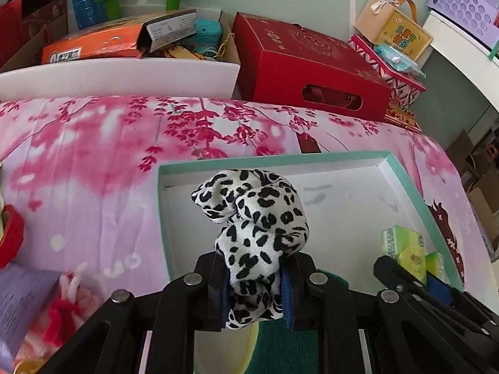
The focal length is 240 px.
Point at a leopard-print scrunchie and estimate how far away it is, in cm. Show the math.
Position in the image: (260, 208)
Endpoints: (218, 253), (308, 229)
Size in the image = √((308 - 218)² + (253 - 229)²) = 93 px
True size ≈ 4.0 cm
Distance = focal length × true size / size in the image = 240 × 4.0 / 93 = 10.3 cm
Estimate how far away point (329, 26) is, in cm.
54.8
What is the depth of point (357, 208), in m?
0.243
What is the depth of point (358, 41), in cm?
54.2
